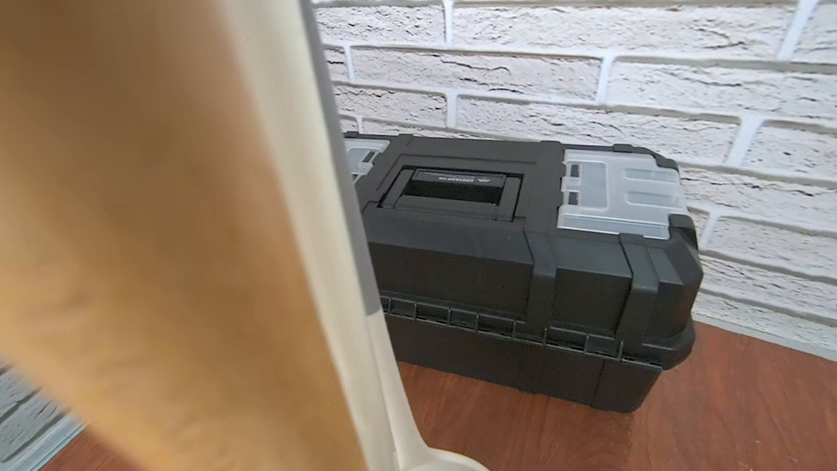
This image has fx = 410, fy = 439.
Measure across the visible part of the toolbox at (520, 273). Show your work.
Actual size ≈ 23.5 cm
Edge pixels: (515, 387), (526, 142)
Size in pixels = sqrt((526 - 515)^2 + (387 - 142)^2) = 245 px
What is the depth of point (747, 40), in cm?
32.2
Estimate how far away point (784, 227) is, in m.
0.385
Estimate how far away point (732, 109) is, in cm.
35.3
